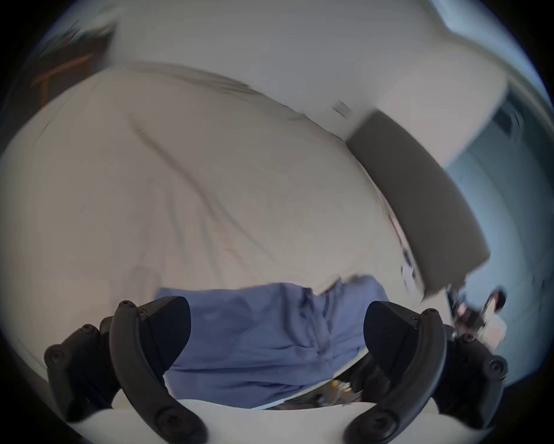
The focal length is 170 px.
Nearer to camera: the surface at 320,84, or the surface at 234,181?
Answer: the surface at 234,181
